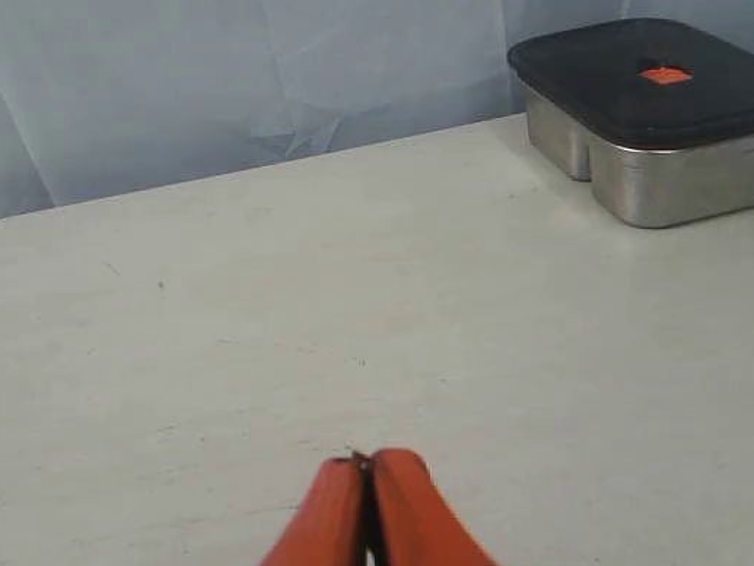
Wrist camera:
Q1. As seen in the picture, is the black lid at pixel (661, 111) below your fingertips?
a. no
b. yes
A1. a. no

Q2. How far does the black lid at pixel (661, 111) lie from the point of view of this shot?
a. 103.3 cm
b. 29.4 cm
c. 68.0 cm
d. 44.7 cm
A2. d. 44.7 cm

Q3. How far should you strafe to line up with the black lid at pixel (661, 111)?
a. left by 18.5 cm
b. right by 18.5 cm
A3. b. right by 18.5 cm

